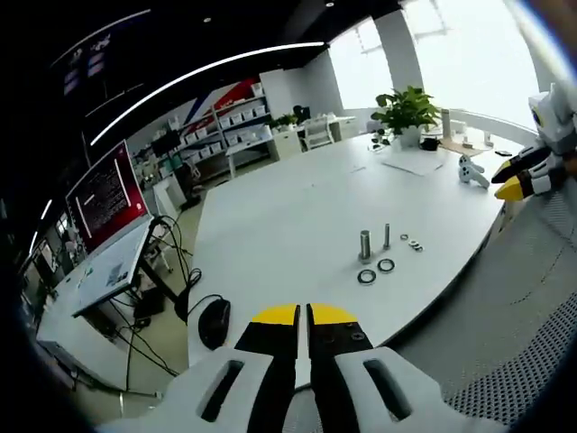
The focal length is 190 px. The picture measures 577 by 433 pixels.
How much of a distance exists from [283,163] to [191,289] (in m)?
0.927

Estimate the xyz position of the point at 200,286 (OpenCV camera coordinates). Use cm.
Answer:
(-25.5, 17.1, 41.8)

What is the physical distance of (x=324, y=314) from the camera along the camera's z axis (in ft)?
0.303

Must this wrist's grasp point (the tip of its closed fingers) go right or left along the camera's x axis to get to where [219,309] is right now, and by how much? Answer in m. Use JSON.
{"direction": "left", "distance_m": 0.154}

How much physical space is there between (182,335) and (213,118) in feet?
17.122

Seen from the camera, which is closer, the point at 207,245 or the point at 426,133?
the point at 207,245

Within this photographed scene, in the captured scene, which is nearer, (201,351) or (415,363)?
(415,363)

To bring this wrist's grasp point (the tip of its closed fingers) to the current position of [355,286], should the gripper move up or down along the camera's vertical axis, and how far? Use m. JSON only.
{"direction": "down", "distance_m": 0.072}

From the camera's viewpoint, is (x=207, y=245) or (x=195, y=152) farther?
(x=195, y=152)

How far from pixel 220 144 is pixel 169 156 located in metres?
1.828

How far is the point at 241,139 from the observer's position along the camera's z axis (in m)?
4.825

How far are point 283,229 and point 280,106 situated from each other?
5.383 m

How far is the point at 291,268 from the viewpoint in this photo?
0.406 metres

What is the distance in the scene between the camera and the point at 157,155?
296.6 cm

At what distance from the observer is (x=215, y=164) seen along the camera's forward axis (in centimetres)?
483.6

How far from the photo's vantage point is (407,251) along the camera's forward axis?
0.351 meters

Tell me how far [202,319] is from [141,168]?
517.6cm

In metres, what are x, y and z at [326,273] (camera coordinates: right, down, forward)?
(0.052, 0.108, 0.367)

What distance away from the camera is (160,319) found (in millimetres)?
1343

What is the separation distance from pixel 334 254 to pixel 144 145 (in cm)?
637.3

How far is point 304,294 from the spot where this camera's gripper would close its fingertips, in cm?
23.3

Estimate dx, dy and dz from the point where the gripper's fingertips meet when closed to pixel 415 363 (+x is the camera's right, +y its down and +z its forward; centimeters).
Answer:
(16.5, 15.3, 5.0)

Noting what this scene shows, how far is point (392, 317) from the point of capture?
0.812 feet

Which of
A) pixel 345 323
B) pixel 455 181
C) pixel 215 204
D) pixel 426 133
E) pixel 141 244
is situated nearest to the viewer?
pixel 345 323

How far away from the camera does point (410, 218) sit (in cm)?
42.8

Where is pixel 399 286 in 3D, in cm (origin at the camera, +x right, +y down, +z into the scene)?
(17.6, 11.9, 29.2)

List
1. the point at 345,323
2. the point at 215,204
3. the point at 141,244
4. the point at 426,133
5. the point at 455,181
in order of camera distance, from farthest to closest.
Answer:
1. the point at 426,133
2. the point at 215,204
3. the point at 455,181
4. the point at 141,244
5. the point at 345,323
